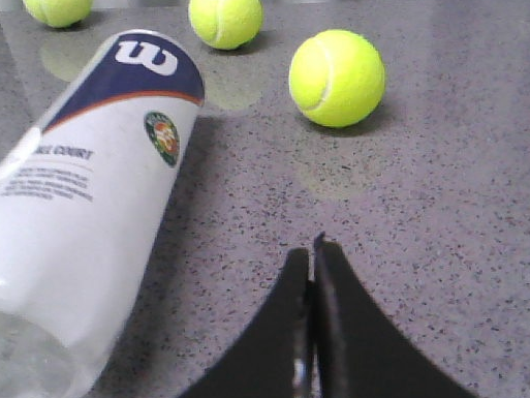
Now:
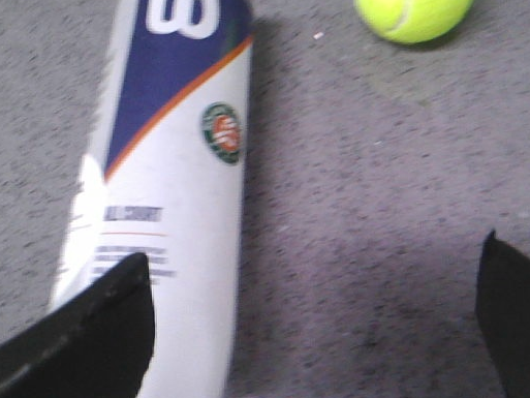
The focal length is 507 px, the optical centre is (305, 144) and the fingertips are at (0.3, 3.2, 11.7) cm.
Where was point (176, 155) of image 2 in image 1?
[118, 127]
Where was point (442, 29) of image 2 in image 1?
[359, 116]
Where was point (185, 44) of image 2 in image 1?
[145, 72]
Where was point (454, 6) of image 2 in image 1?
[367, 97]
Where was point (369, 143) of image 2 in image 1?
[295, 192]
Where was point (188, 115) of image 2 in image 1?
[136, 108]
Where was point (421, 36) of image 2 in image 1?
[341, 119]
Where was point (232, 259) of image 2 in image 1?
[151, 231]
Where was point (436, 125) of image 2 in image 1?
[356, 181]
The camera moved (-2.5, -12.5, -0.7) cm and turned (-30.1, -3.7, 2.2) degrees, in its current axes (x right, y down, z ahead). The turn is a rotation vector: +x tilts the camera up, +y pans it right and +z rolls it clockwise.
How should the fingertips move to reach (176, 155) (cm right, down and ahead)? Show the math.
In image 1: (118, 127)
Lens distortion: small
With the camera's turn undone = (118, 127) rotated by (30.1, 3.7, -2.2) degrees = (120, -160)
Parallax in y = -160 - 155 = -315 px
Pixels from centre = -160 - 144 = -304 px
Depth = (focal length × move down - pixels from centre × move ahead) / parallax = (507 × (-12.5) - (-304) × (-0.7)) / (-315) = (-6337.5 - 212.8) / (-315) = -6550.3 / (-315) = 20.8 cm
Right of the camera = (x - centre x) × depth / focal length = (176 - 305) × 20.8 / 507 = -5.3 cm
Down from the camera = (y - centre y) × depth / focal length = (155 - 144) × 20.8 / 507 = 0.5 cm
From the fingertips = (right, down, depth) - fingertips = (-5.3, 0.5, 20.8) - (0.3, 3.2, 11.7) = (-5.6, -2.7, 9.1) cm
Would closing now pinch that exact spot? no
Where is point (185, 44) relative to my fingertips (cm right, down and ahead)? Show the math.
In image 1: (145, 72)
Lens distortion: small
With the camera's turn undone = (145, 72) rotated by (30.1, 3.7, -2.2) degrees = (137, -241)
Parallax in y = -241 - 44 = -285 px
Pixels from centre = -241 - 144 = -385 px
Depth = (focal length × move down - pixels from centre × move ahead) / parallax = (507 × (-12.5) - (-385) × (-0.7)) / (-285) = (-6337.5 - 269.5) / (-285) = -6607 / (-285) = 23.2 cm
Right of the camera = (x - centre x) × depth / focal length = (185 - 305) × 23.2 / 507 = -5.5 cm
Down from the camera = (y - centre y) × depth / focal length = (44 - 144) × 23.2 / 507 = -4.6 cm
From the fingertips = (right, down, depth) - fingertips = (-5.5, -4.6, 23.2) - (0.3, 3.2, 11.7) = (-5.8, -7.8, 11.5) cm
Would closing now pinch that exact spot? no
